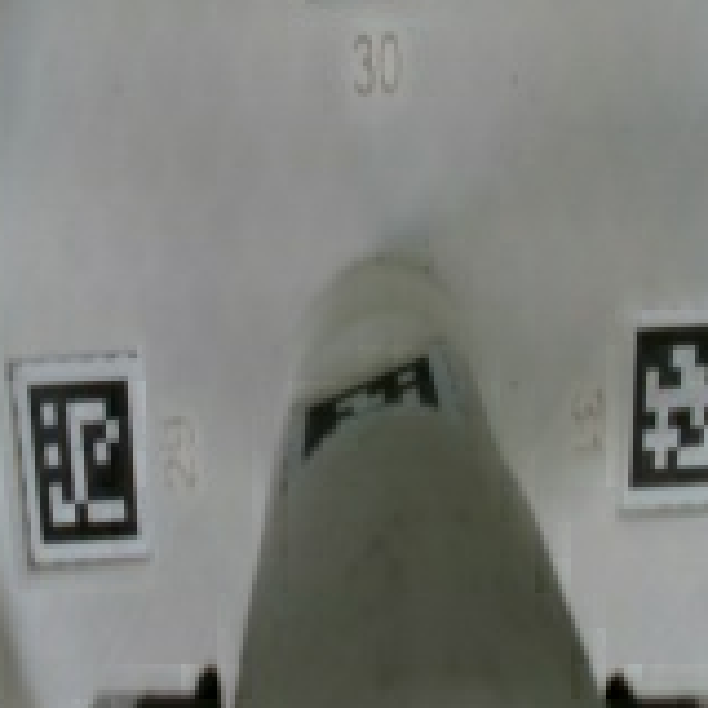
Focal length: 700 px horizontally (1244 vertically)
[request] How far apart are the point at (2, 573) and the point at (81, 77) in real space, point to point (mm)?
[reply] 62 millimeters
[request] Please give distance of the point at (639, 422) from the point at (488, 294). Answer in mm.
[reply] 36 millimeters
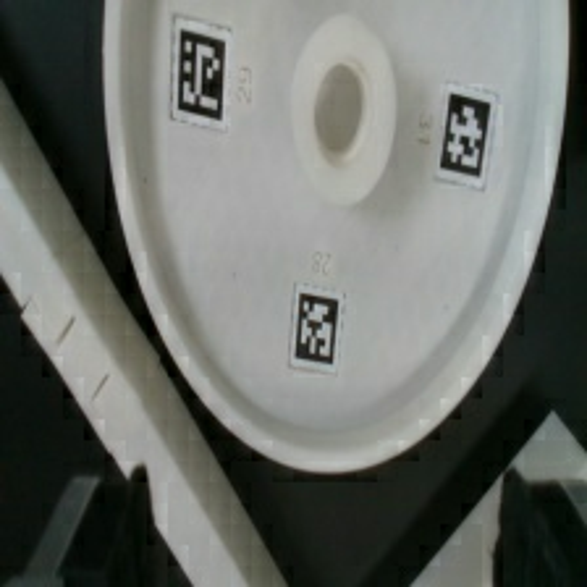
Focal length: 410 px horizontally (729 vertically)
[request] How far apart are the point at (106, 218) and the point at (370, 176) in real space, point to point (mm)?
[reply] 127 millimeters
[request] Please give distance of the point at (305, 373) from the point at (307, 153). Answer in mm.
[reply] 70 millimeters
